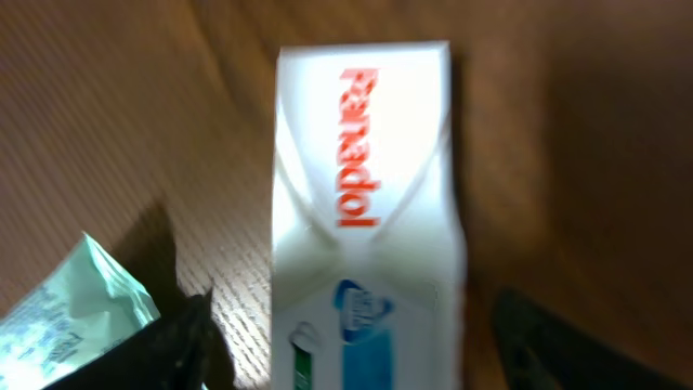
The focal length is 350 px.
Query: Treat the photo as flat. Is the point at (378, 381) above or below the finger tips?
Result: Below.
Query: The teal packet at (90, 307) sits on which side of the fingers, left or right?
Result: Left.
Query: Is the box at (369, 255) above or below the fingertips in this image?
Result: Above.
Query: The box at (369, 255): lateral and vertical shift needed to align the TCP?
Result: Right 8mm; up 11mm.
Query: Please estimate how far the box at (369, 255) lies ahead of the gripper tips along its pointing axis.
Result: 17mm.
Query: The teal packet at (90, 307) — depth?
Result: 112mm.
